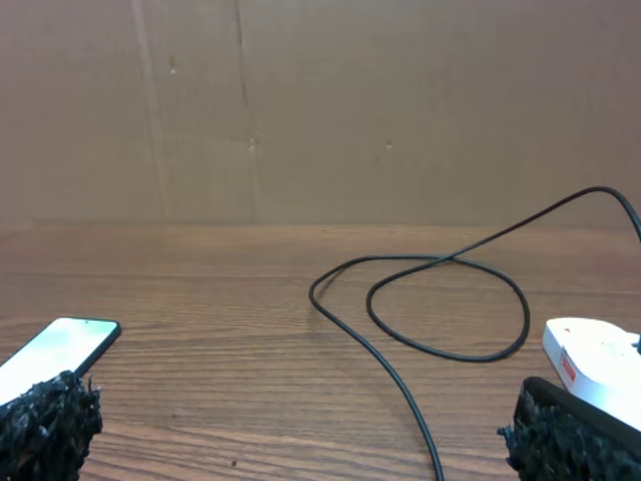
Of point [592, 72] and point [590, 309], the more distant from the viewpoint is point [592, 72].
Of point [432, 235] and point [361, 394], the more distant from the viewpoint is point [432, 235].
From the lens, point [211, 95] is about 590 millimeters away.
Point [120, 119] appears at a camera distance of 618 millimeters.
The straight-line distance between point [211, 95] and point [590, 309] is 519 millimeters.
The distance between the lens and point [361, 213] is 633 millimeters.
